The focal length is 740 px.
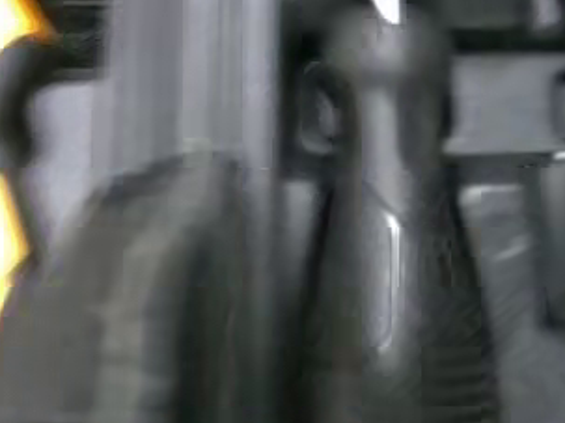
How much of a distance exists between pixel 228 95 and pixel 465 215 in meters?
0.038

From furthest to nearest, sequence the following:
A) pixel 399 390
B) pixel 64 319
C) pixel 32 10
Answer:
pixel 32 10, pixel 399 390, pixel 64 319

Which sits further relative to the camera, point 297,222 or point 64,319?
point 297,222

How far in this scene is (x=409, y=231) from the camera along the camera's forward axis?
9.0 cm

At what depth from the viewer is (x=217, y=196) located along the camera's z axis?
0.080m

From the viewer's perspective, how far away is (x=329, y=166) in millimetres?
100

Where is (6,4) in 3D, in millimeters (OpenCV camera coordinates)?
(-43, -33, 117)

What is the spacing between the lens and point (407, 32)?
9.9 centimetres

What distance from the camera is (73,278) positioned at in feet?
0.216

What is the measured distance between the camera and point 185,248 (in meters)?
0.069

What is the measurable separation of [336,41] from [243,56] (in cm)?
1.6

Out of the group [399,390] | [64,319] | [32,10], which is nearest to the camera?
[64,319]

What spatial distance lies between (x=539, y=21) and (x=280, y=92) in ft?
0.131

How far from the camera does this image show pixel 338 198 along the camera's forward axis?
9.5cm

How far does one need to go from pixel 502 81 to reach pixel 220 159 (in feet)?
0.151

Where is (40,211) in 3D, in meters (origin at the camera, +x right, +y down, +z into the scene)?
(-0.035, 0.000, 0.110)

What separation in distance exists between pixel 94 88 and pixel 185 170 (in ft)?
0.122

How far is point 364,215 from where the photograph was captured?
0.091 meters

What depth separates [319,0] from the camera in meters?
0.106

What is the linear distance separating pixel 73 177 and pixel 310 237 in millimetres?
38

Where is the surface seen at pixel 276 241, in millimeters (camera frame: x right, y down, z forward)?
(-1, 4, 95)

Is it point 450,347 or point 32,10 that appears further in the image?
point 32,10

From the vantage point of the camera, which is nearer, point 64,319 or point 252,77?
point 64,319
